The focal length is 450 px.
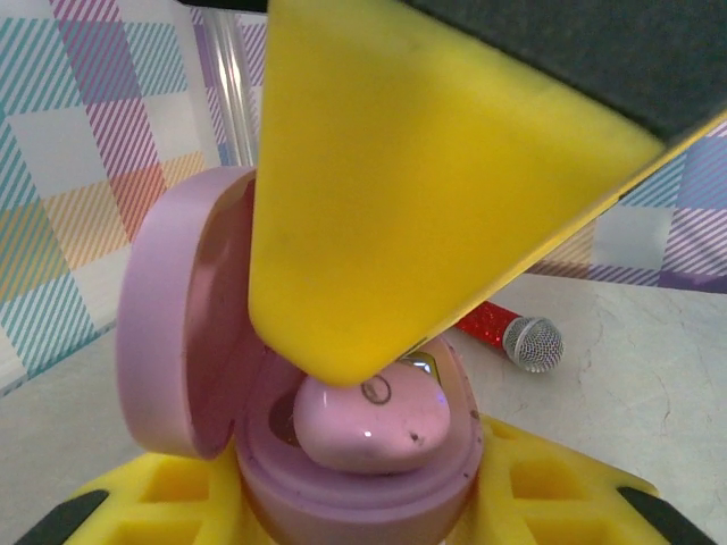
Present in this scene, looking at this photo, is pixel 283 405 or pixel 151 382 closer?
pixel 151 382

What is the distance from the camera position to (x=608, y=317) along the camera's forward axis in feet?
1.602

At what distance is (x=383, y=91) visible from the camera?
0.110ft

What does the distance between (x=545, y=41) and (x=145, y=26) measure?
2.306ft

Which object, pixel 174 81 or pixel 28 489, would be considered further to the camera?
pixel 174 81

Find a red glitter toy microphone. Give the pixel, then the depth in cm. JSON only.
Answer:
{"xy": [512, 335], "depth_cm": 40.9}

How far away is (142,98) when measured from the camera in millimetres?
593

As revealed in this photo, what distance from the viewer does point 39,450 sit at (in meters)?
0.375

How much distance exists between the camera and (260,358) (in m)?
0.079

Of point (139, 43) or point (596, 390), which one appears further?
point (139, 43)

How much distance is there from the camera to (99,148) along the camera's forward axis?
54.3 centimetres

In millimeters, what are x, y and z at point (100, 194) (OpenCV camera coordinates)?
(-319, -99, 550)

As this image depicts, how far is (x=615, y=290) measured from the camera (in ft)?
1.767

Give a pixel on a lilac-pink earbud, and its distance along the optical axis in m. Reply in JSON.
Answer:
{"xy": [368, 427], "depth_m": 0.055}

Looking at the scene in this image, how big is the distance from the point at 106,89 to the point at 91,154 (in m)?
0.085

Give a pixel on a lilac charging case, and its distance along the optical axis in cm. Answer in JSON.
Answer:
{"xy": [342, 505], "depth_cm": 5.5}

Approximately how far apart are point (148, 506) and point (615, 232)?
671mm

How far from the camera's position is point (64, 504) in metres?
0.057

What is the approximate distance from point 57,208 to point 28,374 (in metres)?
0.187

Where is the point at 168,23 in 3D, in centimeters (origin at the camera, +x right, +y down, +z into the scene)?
(-26.5, -35.2, 62.0)
